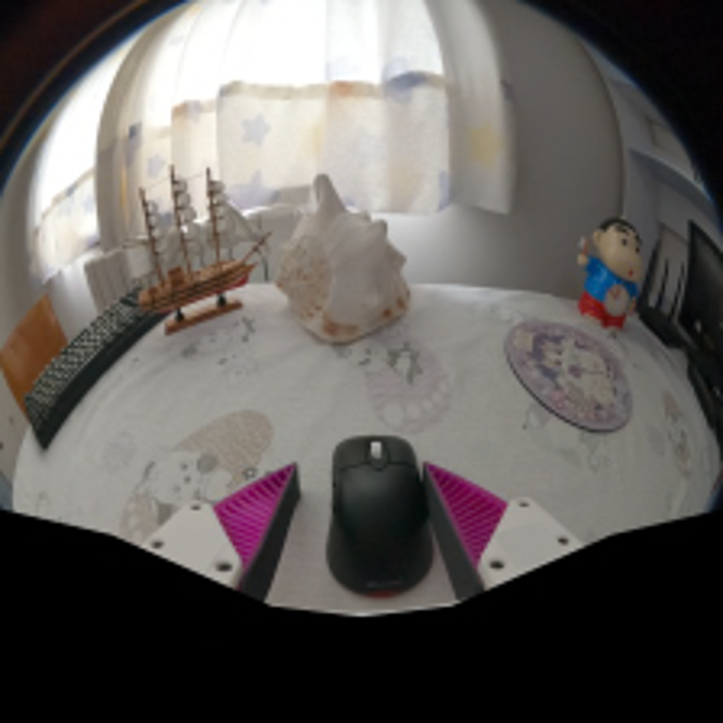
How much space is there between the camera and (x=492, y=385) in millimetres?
281

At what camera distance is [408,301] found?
1.368 ft

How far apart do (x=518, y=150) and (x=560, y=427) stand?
2.147 ft

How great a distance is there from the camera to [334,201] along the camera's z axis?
0.30 m

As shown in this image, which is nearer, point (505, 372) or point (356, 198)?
point (505, 372)

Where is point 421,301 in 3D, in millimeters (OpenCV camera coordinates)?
(92, -91, 425)

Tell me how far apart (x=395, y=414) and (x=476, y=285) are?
0.60 meters

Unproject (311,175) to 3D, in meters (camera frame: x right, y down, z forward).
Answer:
(-0.117, -0.427, 0.545)

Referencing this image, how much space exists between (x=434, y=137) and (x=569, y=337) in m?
0.43

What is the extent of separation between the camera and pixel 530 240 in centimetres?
61.0

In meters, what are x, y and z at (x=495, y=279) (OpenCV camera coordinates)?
(0.369, -0.225, 0.697)

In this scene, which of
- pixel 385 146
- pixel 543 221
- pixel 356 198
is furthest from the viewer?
pixel 543 221

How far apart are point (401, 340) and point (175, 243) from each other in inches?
13.24

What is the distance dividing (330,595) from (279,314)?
1.146 feet

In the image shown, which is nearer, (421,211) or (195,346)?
(195,346)

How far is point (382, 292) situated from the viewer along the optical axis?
32.7 cm

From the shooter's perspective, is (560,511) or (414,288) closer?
(560,511)

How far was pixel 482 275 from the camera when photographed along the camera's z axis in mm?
697

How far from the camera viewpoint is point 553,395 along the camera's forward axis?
26.3cm

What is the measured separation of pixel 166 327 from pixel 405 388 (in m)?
0.35

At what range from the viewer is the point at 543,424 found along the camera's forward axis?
0.773ft

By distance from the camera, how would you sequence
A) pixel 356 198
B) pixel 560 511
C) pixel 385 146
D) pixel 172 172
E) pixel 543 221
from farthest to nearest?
pixel 543 221 → pixel 356 198 → pixel 385 146 → pixel 172 172 → pixel 560 511

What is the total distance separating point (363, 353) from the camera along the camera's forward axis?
321 mm
